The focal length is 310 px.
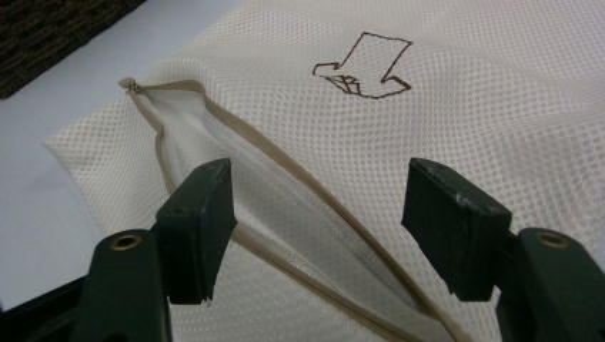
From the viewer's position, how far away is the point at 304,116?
16.2 centimetres

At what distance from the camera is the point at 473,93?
6.96 inches

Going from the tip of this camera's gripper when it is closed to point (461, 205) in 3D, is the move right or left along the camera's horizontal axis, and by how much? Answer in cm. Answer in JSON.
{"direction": "right", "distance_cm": 2.9}

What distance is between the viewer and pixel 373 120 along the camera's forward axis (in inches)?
6.46

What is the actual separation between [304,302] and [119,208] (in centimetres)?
12.8

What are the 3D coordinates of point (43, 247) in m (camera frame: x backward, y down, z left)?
(-0.184, 0.046, 0.154)

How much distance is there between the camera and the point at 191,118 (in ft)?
0.664

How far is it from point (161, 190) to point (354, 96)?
0.114 meters

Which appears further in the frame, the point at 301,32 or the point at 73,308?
the point at 301,32

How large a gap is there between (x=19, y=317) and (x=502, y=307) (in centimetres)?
9.6

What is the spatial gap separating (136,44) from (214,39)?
77 mm

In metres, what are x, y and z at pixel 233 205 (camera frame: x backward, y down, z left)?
(-0.098, 0.011, 0.022)

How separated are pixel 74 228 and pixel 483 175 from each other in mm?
235

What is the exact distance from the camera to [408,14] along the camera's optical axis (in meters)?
0.233

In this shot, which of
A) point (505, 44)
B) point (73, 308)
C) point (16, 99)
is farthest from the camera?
point (16, 99)

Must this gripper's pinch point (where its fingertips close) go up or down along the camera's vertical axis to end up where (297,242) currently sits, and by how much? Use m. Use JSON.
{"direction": "down", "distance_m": 0.027}

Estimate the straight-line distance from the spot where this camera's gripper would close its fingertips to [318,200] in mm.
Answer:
19

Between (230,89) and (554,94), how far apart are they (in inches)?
6.96

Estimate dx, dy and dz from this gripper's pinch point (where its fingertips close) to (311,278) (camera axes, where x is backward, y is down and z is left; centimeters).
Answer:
(-0.6, 3.5, 0.5)

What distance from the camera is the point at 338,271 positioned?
0.130m

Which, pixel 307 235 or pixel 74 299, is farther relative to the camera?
pixel 307 235

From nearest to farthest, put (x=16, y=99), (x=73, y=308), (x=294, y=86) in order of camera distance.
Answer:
(x=73, y=308), (x=294, y=86), (x=16, y=99)

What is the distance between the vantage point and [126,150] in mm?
201

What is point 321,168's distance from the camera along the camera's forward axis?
0.477ft

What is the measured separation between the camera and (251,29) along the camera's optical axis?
0.808ft

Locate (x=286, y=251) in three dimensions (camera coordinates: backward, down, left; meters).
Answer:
(-0.126, 0.033, 0.006)
